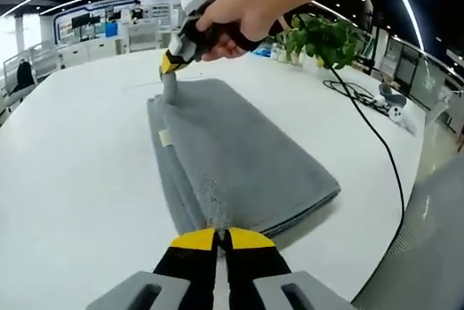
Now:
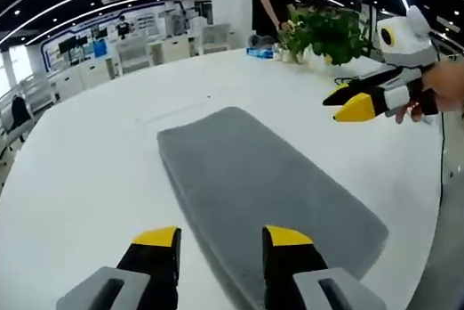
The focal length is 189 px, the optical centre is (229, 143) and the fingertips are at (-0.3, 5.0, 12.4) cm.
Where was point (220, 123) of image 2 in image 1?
[204, 89]
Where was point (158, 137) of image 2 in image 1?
[148, 102]
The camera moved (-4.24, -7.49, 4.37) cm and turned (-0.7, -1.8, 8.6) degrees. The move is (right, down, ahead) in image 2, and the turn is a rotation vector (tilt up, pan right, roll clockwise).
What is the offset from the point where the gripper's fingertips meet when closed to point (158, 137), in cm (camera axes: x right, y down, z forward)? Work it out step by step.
Same point in image 1: (148, 102)
Lens distortion: too large to triangulate
Depth ≈ 33.6 cm
Right of the camera ≈ -13.2 cm
Down from the camera ≈ -1.1 cm
Offset = (right, down, depth) - fingertips = (-13.2, -1.1, 33.6) - (-0.3, 5.0, 12.4) = (-12.9, -6.1, 21.2) cm
Would the fingertips close on that exact spot? no
